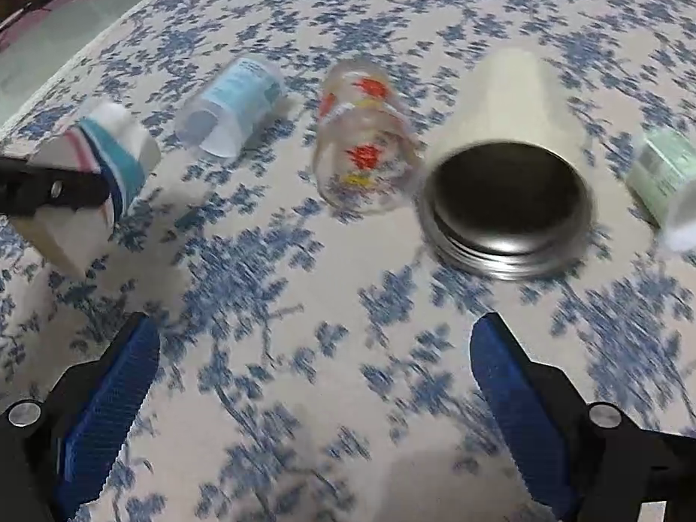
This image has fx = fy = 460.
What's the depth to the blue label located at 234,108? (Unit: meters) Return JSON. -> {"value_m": 0.326}
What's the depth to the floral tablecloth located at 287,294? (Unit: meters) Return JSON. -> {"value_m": 0.260}
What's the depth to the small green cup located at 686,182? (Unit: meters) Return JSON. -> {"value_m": 0.192}
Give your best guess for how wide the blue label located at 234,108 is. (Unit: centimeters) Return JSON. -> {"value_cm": 4.6}
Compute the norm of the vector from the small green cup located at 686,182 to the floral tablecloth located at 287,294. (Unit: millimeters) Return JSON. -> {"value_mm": 237}
